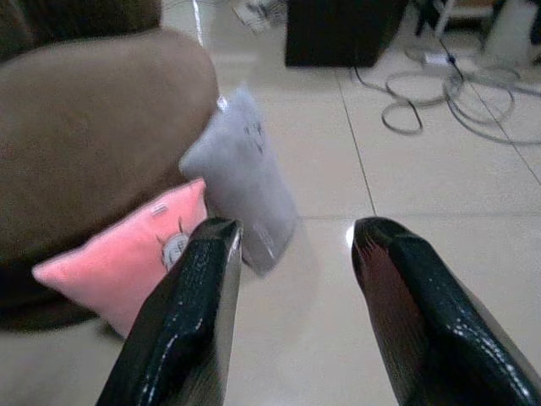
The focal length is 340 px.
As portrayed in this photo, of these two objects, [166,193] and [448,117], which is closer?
[166,193]

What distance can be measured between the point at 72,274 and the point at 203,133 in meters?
0.335

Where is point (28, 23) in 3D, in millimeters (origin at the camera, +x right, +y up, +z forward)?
(-592, 433, 845)

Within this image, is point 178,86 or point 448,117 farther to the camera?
point 448,117

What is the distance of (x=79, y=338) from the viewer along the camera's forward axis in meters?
0.844

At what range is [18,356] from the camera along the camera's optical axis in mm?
832

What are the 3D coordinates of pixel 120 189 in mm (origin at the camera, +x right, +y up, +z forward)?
(-249, 18, 571)

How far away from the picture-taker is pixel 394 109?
4.118 feet

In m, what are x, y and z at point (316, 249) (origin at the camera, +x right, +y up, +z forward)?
(0.121, -0.131, 0.902)

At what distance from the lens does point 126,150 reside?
0.595m

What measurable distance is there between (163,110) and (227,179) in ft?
0.601

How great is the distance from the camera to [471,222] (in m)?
0.953

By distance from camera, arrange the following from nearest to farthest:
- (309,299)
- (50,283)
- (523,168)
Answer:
1. (50,283)
2. (309,299)
3. (523,168)

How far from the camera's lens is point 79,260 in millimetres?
498

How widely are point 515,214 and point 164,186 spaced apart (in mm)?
953

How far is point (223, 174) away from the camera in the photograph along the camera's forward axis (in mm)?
653

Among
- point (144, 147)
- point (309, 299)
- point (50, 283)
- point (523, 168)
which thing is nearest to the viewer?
point (50, 283)

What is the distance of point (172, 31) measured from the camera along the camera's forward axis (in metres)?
0.902

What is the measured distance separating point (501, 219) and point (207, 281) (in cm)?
111.3

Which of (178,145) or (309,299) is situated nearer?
(178,145)

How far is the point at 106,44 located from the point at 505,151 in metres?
1.229

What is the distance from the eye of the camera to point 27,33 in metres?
0.851

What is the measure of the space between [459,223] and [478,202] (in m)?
0.109
